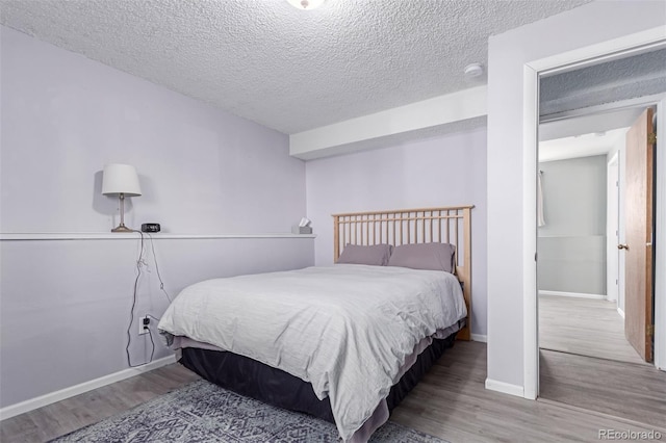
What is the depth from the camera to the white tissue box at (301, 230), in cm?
411.3
